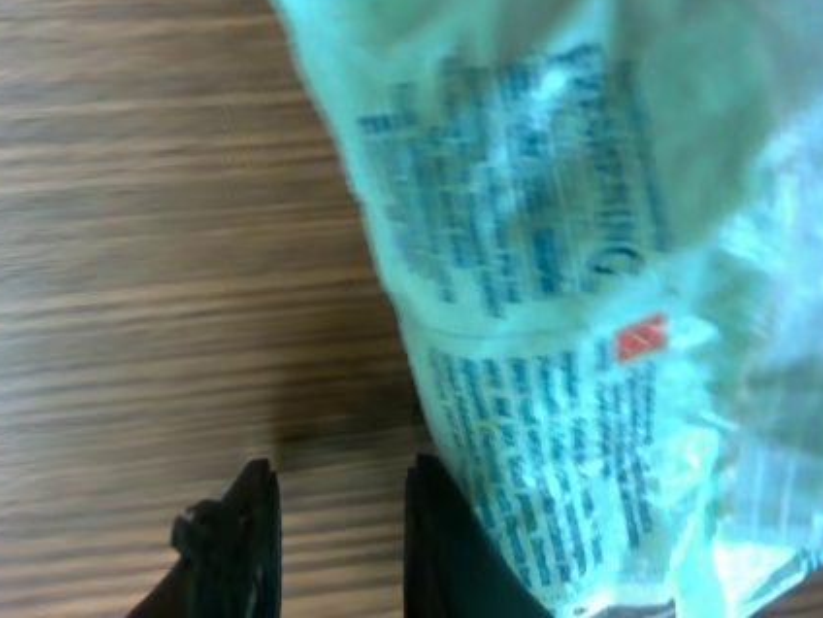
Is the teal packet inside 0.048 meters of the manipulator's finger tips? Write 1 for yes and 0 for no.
0
